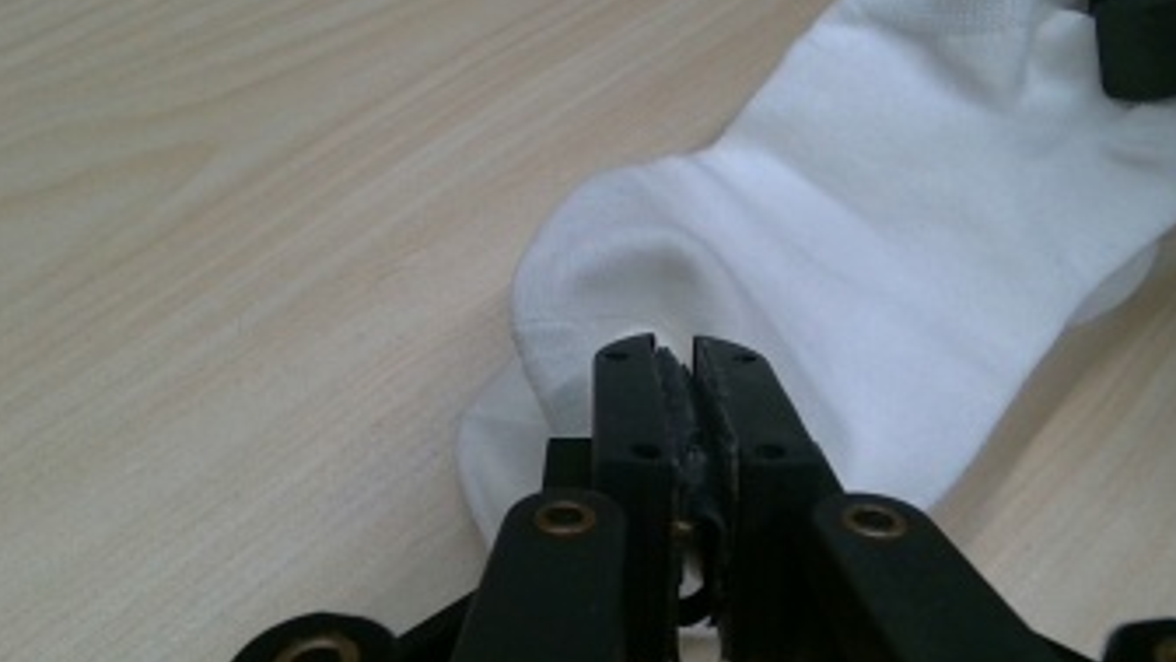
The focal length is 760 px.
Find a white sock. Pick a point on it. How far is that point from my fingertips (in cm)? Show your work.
Where the fingertips would meet: at (674, 415), depth ≈ 11.4 cm
White sock: at (932, 197), depth ≈ 15.7 cm
Forward = object depth - fingertip depth = 15.7 - 11.4 = 4.3 cm
Right of the fingertips ≈ 5.8 cm
Down from the fingertips ≈ -4.2 cm
Straight-line distance = sqrt(forward^2 + right^2 + down^2) = sqrt(4.3^2 + 5.8^2 + (-4.2)^2) = 8.4 cm
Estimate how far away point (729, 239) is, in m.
0.147
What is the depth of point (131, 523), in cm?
13.9
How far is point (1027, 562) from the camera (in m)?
0.153
